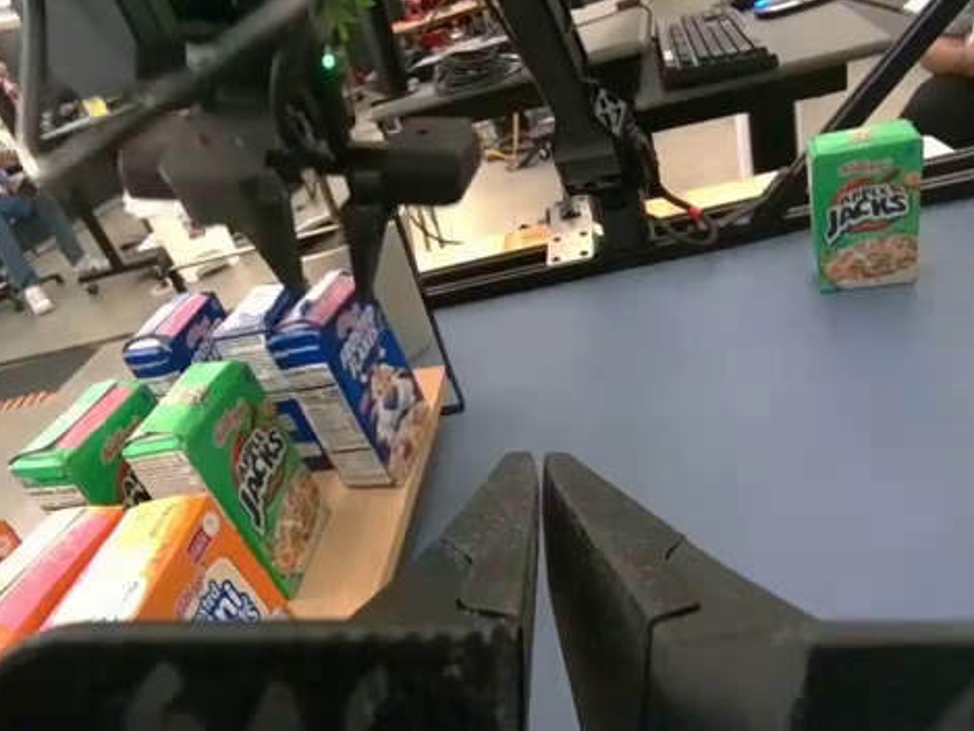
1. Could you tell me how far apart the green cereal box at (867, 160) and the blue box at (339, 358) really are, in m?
It's about 0.411 m.
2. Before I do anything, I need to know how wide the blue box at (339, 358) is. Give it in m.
roughly 0.074 m
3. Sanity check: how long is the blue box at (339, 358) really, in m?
I'd put the blue box at (339, 358) at 0.133 m.
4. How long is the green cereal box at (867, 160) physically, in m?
It measures roughly 0.125 m.
